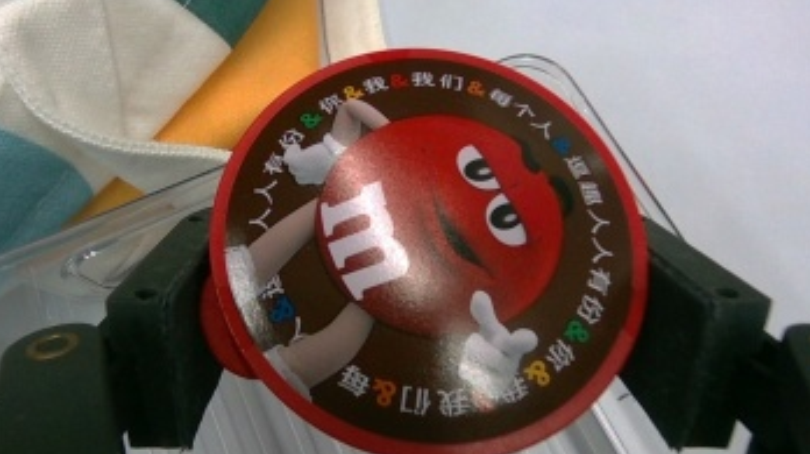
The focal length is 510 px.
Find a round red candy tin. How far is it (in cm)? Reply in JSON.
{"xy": [427, 238], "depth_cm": 7.6}
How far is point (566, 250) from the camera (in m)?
0.08
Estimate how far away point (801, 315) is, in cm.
17.8
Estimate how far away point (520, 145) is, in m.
0.08
